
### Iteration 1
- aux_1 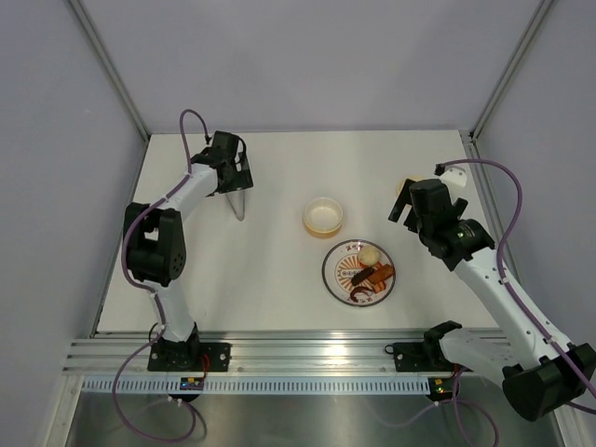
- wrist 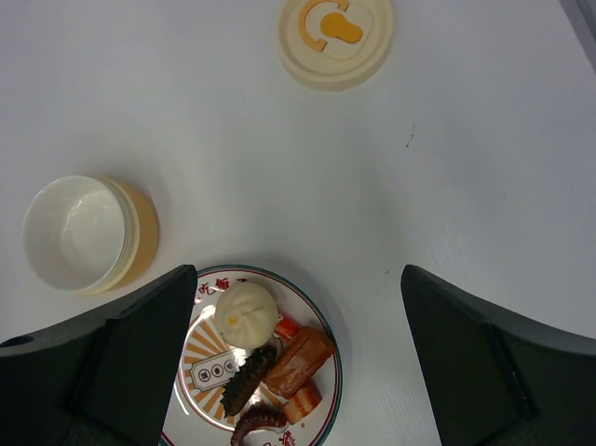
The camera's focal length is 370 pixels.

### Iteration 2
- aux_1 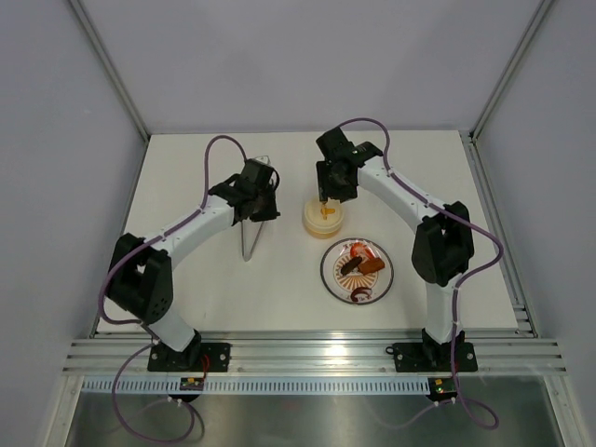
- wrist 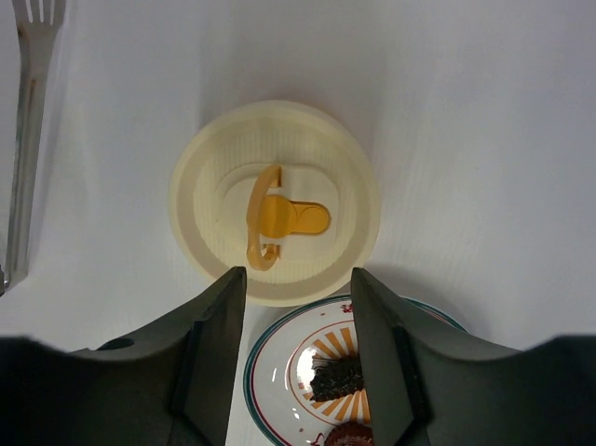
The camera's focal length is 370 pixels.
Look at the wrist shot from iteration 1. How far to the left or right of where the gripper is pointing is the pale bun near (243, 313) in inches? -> left by 1.9 inches
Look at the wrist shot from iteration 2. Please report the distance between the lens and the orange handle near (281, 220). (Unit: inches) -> 7.7 inches
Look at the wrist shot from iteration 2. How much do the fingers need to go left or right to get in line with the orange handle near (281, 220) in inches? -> left by 0.3 inches
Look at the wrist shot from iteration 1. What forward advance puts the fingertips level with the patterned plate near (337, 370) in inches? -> 1.1 inches
